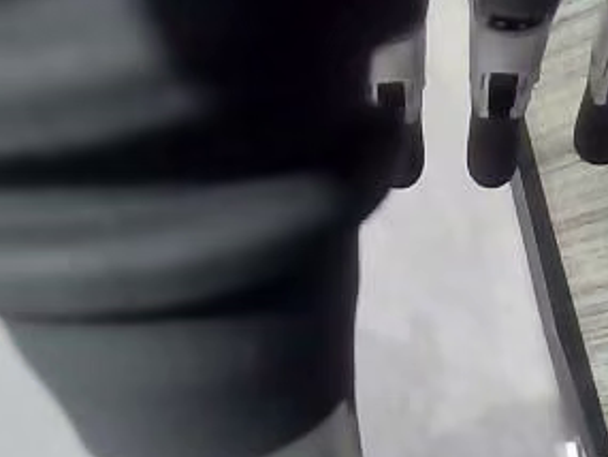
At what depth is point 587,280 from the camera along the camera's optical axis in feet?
2.043

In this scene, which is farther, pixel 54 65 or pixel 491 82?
pixel 491 82

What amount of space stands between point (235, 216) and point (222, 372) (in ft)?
0.048

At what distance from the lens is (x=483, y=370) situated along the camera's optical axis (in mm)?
556

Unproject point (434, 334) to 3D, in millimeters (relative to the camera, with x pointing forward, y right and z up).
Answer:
(507, 105, -84)

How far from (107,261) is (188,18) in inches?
0.77

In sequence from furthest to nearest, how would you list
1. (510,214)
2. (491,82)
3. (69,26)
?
(510,214) → (491,82) → (69,26)

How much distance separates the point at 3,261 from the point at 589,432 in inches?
25.21

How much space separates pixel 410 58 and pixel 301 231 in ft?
0.262

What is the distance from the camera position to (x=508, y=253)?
689 mm

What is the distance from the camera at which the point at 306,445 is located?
6.5 cm

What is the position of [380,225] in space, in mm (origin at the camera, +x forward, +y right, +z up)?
(493, 59, 3)

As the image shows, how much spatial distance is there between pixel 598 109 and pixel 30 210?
0.134 metres

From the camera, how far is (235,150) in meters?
0.053

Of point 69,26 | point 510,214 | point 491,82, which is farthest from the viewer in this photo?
point 510,214

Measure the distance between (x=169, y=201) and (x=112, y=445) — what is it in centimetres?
2.6

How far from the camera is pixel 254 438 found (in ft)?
0.203

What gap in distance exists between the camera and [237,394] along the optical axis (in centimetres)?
6.0

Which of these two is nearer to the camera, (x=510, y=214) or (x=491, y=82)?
(x=491, y=82)

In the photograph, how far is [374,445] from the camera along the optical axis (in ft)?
1.313

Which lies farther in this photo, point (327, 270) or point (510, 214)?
point (510, 214)

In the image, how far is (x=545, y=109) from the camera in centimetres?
67.6

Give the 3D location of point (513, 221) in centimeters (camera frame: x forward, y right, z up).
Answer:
(69.1, 22.7, 1.0)
